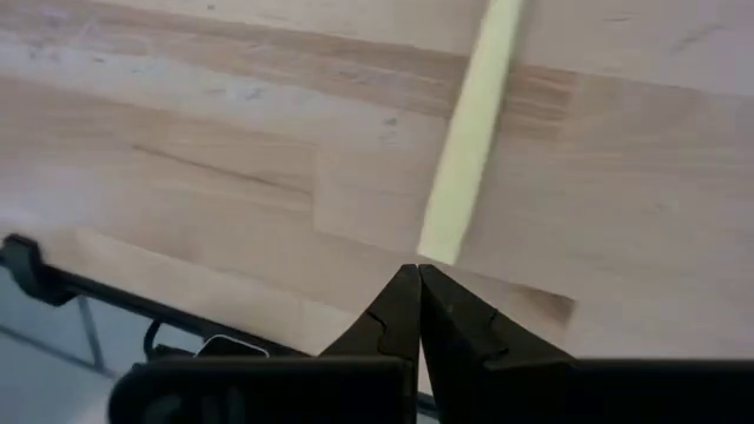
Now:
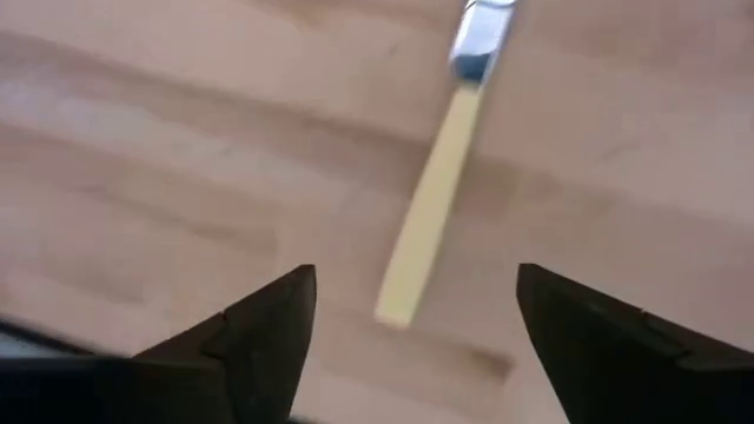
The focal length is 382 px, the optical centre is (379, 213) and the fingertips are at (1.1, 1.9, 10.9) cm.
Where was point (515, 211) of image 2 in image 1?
[573, 130]
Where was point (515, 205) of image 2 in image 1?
[572, 123]
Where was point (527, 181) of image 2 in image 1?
[585, 92]
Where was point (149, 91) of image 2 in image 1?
[178, 36]
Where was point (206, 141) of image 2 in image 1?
[236, 83]
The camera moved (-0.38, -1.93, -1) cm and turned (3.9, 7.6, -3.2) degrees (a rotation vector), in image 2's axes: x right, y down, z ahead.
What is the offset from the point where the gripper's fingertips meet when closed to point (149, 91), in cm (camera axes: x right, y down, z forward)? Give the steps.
In image 1: (178, 36)
Lens distortion: small
Without the rotation = (178, 36) rotated by (-3.9, -7.6, 3.2) degrees = (126, 41)
Shift in y = 41 - 91 = -50 px
Pixels from centre = 41 - 213 = -172 px
Depth = (focal length × move down - pixels from centre × move ahead) / shift = (382 × (-1.93) - (-172) × (-1)) / (-50) = (-737.26 - 172) / (-50) = -909.26 / (-50) = 18.2 cm
Right of the camera ≈ -11.1 cm
Down from the camera ≈ -5.9 cm
From the fingertips = (right, down, depth) - fingertips = (-11.1, -5.9, 18.2) - (1.1, 1.9, 10.9) = (-12.2, -7.8, 7.3) cm
Would closing now pinch that exact spot? no
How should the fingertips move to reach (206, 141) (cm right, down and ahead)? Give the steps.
In image 1: (236, 83)
Lens distortion: small
Without the rotation = (236, 83) rotated by (-3.9, -7.6, 3.2) degrees = (186, 95)
Shift in y = 95 - 141 = -46 px
Pixels from centre = 95 - 213 = -118 px
Depth = (focal length × move down - pixels from centre × move ahead) / shift = (382 × (-1.93) - (-118) × (-1)) / (-46) = (-737.26 - 118) / (-46) = -855.26 / (-46) = 18.6 cm
Right of the camera = (x - centre x) × depth / focal length = (206 - 379) × 18.6 / 382 = -8.4 cm
Down from the camera = (y - centre y) × depth / focal length = (141 - 213) × 18.6 / 382 = -3.5 cm
From the fingertips = (right, down, depth) - fingertips = (-8.4, -3.5, 18.6) - (1.1, 1.9, 10.9) = (-9.5, -5.4, 7.7) cm
Would closing now pinch that exact spot? no
